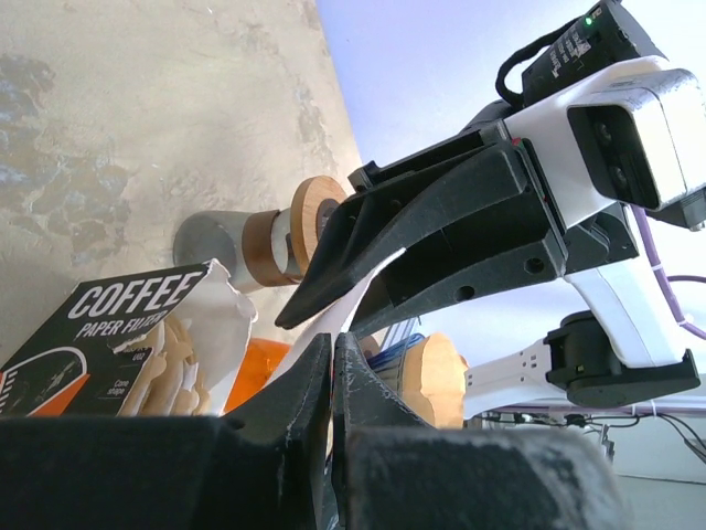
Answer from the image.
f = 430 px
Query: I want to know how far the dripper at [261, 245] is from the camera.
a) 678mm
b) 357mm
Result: b
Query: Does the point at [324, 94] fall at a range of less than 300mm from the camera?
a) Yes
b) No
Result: b
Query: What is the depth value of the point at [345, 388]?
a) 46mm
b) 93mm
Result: b
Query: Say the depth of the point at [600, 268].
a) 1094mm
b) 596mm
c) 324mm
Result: c
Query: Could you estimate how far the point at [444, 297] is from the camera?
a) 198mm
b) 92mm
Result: a
